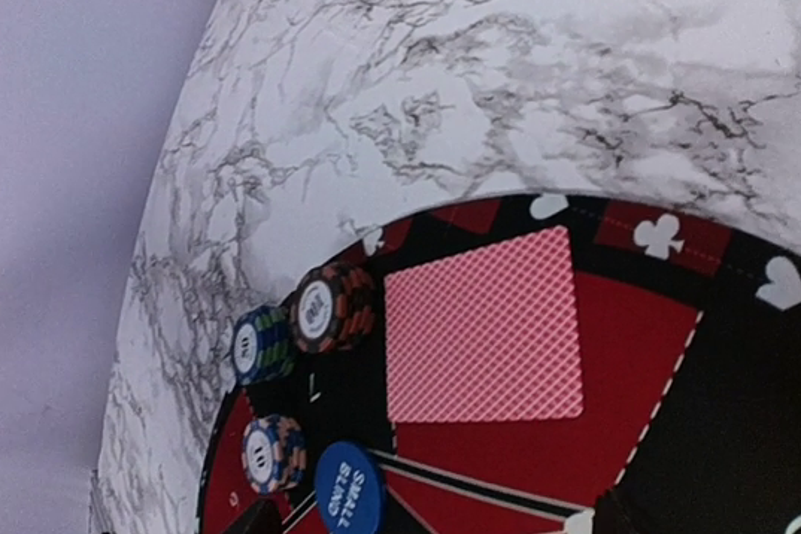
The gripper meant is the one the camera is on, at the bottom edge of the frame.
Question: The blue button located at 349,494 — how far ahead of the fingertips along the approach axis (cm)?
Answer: 8.4 centimeters.

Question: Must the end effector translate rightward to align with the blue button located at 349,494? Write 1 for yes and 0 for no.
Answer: 0

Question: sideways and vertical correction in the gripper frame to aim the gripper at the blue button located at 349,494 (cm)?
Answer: Left: 3.8 centimeters; down: 9.7 centimeters.

